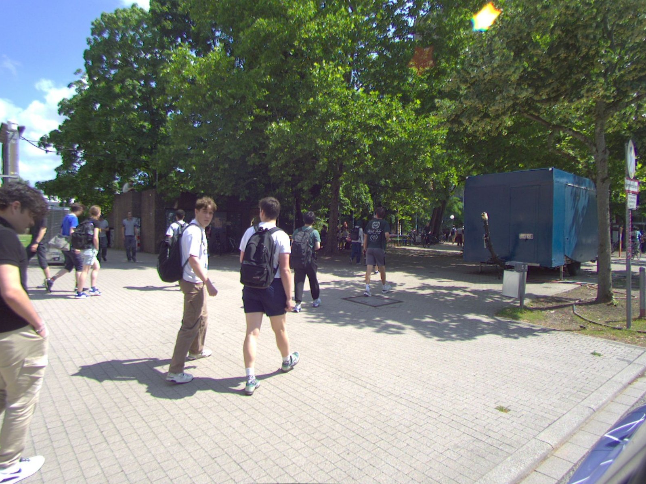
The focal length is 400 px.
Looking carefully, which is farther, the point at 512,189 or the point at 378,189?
the point at 378,189

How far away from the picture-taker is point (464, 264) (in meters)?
15.4

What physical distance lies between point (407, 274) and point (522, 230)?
3.39 m

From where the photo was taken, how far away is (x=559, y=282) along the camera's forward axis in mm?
11184

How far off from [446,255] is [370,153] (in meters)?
9.66

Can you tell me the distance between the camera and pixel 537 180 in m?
11.4

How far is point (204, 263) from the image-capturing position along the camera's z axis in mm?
3928

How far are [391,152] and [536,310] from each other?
21.7 feet

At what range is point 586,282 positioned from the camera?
1099 centimetres

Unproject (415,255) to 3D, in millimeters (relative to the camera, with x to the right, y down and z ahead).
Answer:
(4441, 656, 19810)

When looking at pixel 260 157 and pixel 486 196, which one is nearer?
pixel 486 196

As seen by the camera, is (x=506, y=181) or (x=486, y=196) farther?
(x=486, y=196)

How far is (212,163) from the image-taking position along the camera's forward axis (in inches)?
778

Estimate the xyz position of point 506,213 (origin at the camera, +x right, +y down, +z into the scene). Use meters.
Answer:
(5.28, -0.79, 12.00)

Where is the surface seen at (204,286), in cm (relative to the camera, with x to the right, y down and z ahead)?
(-128, 46, 422)

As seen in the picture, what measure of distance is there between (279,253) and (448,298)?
581 centimetres

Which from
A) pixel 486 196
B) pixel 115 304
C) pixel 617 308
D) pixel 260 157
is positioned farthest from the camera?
pixel 260 157

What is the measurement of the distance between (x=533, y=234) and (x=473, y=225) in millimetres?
1710

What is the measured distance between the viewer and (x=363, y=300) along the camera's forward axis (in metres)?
8.02

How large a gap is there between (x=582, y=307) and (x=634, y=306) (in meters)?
1.22

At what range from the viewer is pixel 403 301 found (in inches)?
322

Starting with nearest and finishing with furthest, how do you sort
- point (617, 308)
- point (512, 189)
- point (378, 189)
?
point (617, 308)
point (512, 189)
point (378, 189)

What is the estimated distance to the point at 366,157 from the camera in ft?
42.8
